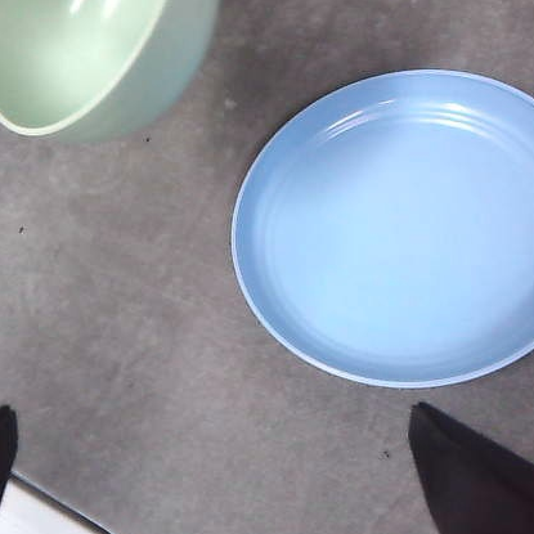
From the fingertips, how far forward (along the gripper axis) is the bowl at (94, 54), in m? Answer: 0.251 m
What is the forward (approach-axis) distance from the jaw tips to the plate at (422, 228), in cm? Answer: 23.1 cm
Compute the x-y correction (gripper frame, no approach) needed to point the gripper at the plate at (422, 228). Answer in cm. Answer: right by 12.4 cm, then down by 2.2 cm
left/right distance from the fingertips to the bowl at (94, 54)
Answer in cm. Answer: left by 6.8 cm
